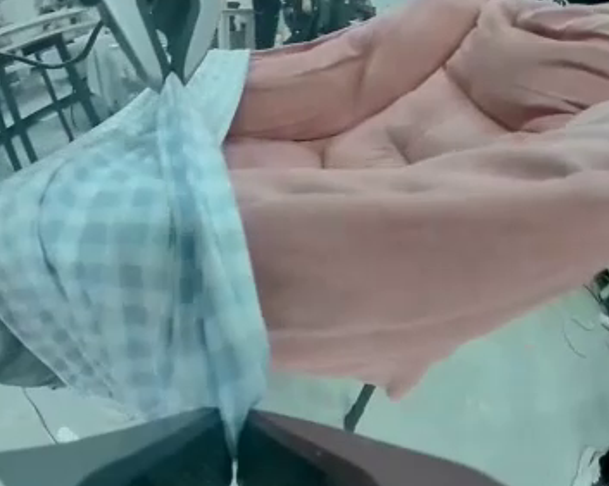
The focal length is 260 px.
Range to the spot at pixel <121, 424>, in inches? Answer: 17.3 in or so.
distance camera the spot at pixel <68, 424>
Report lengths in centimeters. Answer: It's roughly 38.8 cm from the lens.
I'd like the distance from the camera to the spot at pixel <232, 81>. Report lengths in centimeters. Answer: I'd say 43.9 cm.
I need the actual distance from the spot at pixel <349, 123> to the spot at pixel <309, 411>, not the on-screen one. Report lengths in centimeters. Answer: I get 67.4 cm.
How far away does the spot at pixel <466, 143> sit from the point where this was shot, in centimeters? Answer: Depth: 34.2 cm.
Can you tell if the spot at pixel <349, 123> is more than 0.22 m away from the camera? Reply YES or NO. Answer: YES
